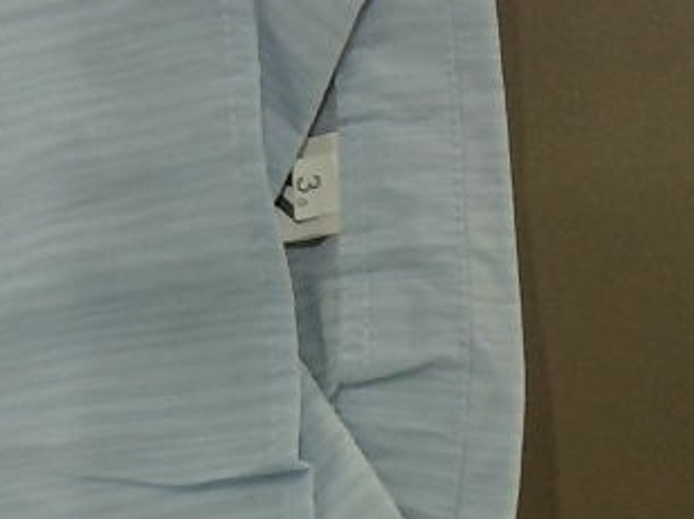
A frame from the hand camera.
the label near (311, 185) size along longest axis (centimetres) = 2.3
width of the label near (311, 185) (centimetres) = 1.4
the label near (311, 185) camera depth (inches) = 9.8
